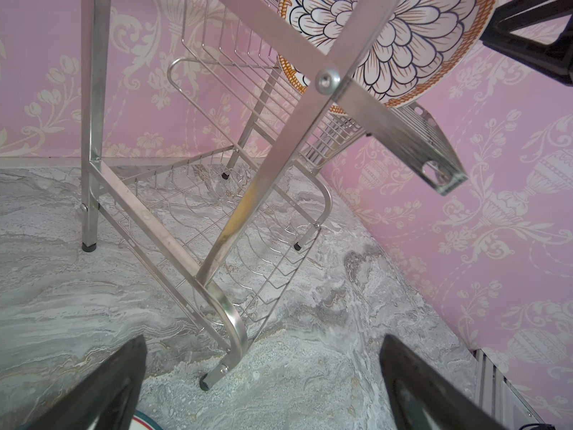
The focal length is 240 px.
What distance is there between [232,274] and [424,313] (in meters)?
0.549

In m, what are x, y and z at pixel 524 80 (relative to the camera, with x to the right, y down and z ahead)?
(0.533, -0.285, 0.596)

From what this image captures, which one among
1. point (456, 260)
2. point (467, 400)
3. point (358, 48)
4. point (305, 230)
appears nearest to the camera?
point (467, 400)

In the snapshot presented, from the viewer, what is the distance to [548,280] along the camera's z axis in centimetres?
62.6

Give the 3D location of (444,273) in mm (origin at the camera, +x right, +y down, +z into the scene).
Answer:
(453, 157, 749)

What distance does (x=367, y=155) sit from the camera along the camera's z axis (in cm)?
82.8

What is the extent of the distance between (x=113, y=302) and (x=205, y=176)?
11.90 inches

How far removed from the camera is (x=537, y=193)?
614 mm

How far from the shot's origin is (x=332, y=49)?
0.102 m

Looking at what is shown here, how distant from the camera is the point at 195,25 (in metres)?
0.362

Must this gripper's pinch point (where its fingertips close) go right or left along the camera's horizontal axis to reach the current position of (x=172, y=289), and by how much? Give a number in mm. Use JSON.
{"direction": "left", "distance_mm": 121}

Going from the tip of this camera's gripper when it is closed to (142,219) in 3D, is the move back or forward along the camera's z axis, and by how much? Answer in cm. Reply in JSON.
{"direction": "forward", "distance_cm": 11.6}

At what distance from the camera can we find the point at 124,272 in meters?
0.312

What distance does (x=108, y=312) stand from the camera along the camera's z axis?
276 mm

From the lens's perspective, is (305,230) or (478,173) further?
(478,173)

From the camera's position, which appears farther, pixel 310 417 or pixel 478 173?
pixel 478 173

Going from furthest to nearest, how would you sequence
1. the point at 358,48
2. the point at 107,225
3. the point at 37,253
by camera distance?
the point at 107,225 > the point at 37,253 > the point at 358,48

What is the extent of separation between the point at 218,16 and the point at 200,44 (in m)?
0.049

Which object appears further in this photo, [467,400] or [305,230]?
[305,230]

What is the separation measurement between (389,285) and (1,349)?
0.717 metres

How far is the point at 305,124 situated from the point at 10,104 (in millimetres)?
428

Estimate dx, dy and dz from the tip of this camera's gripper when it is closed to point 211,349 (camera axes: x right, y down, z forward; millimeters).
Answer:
(-92, 120, 225)

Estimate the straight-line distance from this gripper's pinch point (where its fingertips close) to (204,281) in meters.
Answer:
0.124

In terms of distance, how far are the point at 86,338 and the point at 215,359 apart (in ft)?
0.499

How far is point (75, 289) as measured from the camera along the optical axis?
27.0 cm

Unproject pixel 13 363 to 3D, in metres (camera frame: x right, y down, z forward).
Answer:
(-0.262, 0.133, 0.208)

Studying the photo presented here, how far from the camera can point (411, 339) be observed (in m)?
0.579
